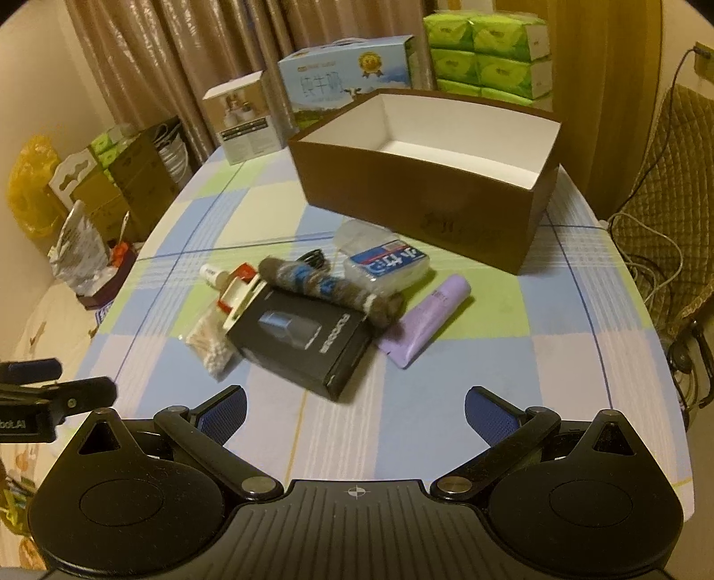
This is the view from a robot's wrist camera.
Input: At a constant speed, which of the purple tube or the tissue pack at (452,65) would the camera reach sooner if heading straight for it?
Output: the purple tube
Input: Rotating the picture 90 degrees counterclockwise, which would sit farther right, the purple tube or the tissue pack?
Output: the purple tube
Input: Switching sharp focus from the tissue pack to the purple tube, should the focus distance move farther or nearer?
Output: nearer
